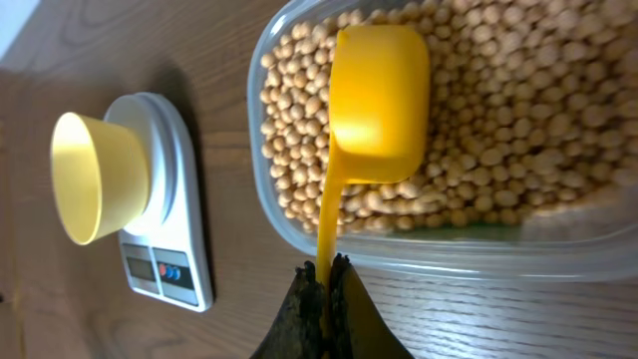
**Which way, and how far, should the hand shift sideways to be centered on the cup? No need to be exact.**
left: 17 cm

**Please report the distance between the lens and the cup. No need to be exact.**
25 cm

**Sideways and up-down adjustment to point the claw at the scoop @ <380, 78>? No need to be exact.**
right: 2 cm; up: 6 cm

